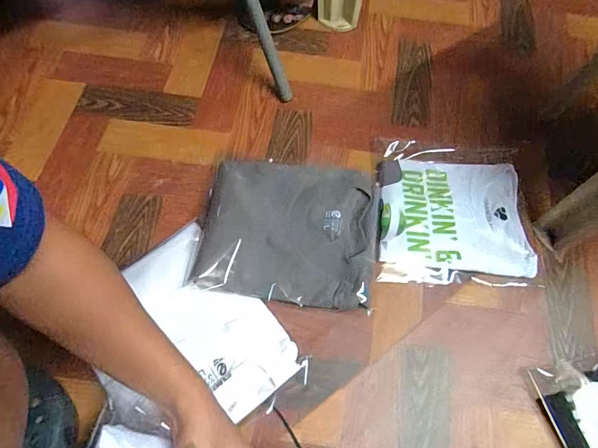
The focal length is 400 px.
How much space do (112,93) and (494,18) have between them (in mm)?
779

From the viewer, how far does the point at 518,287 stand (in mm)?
592

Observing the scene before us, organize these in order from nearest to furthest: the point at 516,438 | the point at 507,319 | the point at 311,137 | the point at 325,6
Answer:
the point at 516,438 → the point at 507,319 → the point at 311,137 → the point at 325,6

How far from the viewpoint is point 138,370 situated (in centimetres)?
38.2

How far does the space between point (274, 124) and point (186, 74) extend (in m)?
0.198

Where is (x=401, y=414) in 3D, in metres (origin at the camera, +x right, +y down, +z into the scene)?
(0.135, 0.252, 0.527)

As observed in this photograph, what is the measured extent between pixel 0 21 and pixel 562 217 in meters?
1.166

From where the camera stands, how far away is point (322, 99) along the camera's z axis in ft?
2.411

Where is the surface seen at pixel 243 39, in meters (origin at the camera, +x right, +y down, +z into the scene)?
(-0.109, -0.359, 0.777)

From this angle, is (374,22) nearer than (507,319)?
No

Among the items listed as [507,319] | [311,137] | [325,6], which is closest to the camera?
[507,319]

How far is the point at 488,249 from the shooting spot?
0.608 m

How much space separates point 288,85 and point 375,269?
37.2 cm

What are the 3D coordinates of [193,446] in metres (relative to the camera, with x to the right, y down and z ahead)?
(-0.100, 0.211, 0.378)

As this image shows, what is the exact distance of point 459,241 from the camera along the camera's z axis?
613 mm

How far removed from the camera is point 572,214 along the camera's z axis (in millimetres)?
588

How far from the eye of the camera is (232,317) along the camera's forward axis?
53.1 centimetres

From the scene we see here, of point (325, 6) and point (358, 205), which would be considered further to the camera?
point (325, 6)

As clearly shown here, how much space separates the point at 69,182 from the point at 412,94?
61.6 cm

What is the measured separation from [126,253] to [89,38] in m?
0.454

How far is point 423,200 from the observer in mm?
636

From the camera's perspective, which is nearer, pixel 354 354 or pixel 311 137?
pixel 354 354

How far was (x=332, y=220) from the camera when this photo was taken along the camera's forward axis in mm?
601
